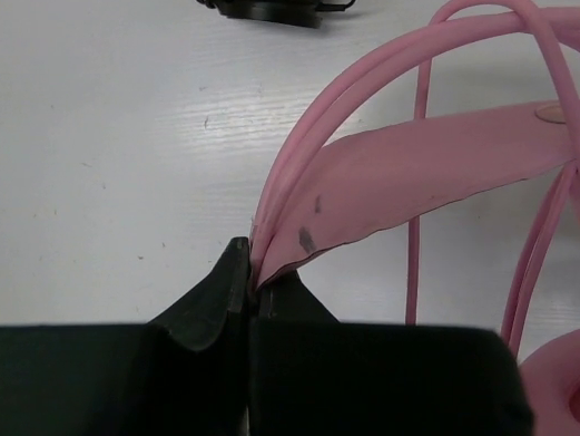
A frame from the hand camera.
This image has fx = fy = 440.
Prompt: Work out how far the point at (163, 49) is from the point at (227, 205). Measure in centimetres.
Response: Roughly 13.3cm.

Prompt: In this picture, how far from the camera is the point at (163, 49) (centimetres)?
Response: Roughly 33.5cm.

Prompt: dist the point at (38, 160) to the point at (263, 71) (centimetres)?
Response: Roughly 21.8cm.

Prompt: depth of the point at (38, 160)
Measure in centimetres.
Response: Roughly 37.8cm.

Prompt: what is distance between the point at (149, 81) and the point at (384, 242)
Measure in centimetres.
Response: Roughly 22.4cm.

Prompt: Camera-to-point at (227, 205) range (centimetres)?
Response: Roughly 35.4cm.

